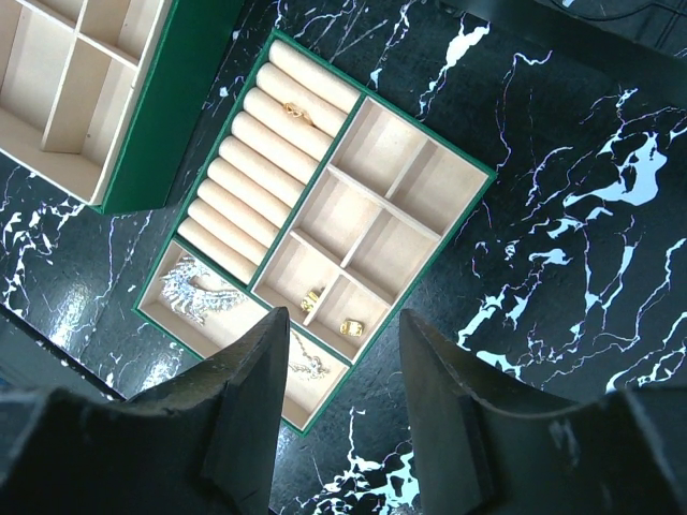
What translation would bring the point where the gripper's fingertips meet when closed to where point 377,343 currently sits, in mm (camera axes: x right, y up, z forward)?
(22, -37, 142)

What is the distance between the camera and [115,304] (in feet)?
1.095

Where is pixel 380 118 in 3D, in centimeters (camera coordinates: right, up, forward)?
(2.0, 8.7, 25.6)

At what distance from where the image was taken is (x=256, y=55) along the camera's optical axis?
10.70 inches

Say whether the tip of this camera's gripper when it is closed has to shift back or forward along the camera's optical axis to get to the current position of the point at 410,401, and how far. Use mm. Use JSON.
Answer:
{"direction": "back", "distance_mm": 29}

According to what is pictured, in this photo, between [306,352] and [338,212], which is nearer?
[338,212]

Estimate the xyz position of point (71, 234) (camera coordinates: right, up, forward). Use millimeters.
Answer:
(-219, 22, 331)

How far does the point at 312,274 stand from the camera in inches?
11.20

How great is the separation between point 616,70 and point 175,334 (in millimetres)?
315

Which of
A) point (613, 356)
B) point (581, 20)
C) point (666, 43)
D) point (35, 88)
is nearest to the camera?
point (581, 20)

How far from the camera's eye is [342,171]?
10.48 inches

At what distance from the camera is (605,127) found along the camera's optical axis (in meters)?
0.236

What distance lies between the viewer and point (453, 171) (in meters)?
0.250

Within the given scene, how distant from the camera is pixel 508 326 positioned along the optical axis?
26.9 cm

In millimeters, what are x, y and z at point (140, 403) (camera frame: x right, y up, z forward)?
(-34, -23, 68)

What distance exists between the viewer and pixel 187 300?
12.06 inches

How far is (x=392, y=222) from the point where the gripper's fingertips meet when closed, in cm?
12.9

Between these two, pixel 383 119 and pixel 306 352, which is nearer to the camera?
pixel 383 119

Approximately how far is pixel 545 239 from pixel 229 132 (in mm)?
208

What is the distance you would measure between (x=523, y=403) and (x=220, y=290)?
26.6cm

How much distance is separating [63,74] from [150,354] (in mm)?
208

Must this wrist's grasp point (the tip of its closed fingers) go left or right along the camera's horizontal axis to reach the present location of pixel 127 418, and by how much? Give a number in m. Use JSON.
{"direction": "left", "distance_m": 0.020}

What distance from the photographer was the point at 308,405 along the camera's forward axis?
30.6 cm

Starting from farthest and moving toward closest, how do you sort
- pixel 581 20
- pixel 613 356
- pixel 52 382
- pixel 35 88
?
pixel 52 382 → pixel 35 88 → pixel 613 356 → pixel 581 20

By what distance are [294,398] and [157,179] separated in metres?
0.182

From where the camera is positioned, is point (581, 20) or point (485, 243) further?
point (485, 243)

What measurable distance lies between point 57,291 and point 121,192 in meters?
0.149
